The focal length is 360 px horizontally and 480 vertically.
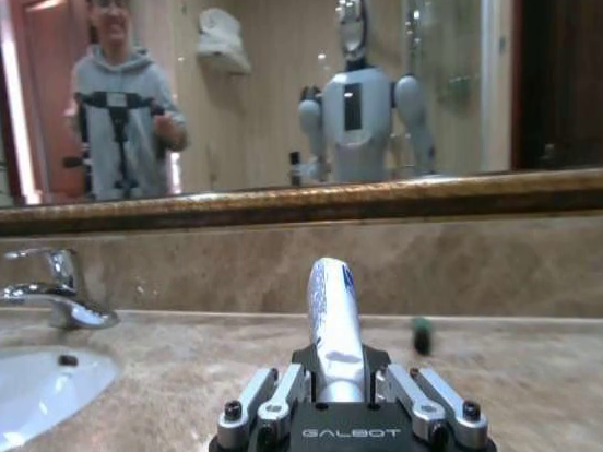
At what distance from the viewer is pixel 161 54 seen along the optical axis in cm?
234.5

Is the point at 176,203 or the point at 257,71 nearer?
the point at 176,203

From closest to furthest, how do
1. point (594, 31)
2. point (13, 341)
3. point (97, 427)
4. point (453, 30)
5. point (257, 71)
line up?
point (97, 427)
point (13, 341)
point (594, 31)
point (453, 30)
point (257, 71)

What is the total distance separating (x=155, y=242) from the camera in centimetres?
73.8

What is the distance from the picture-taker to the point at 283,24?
3.200 meters

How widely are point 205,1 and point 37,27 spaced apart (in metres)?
1.080

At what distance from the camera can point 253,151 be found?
330.1 cm

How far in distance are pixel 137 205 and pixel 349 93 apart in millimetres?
939

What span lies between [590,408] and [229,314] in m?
0.562

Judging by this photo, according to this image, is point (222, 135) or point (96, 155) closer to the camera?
point (96, 155)

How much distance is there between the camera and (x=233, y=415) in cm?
13.5

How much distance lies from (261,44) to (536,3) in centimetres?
226.9

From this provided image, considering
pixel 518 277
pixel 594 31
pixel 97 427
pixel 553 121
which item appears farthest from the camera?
pixel 553 121

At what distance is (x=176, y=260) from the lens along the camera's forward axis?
72.7 centimetres

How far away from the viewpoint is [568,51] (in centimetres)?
132.5

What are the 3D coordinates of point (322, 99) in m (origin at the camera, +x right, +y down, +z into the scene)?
(0.091, -0.394, 1.509)

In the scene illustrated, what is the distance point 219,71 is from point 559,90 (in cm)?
227.3

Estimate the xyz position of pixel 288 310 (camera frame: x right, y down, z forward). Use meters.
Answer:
(-0.023, 0.120, 0.667)

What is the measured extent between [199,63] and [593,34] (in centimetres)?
226.8

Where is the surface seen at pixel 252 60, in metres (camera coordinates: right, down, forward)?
(-0.431, -1.106, 3.266)

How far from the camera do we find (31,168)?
7.899 ft

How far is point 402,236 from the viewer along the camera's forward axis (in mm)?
599

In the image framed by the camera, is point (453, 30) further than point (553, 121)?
Yes
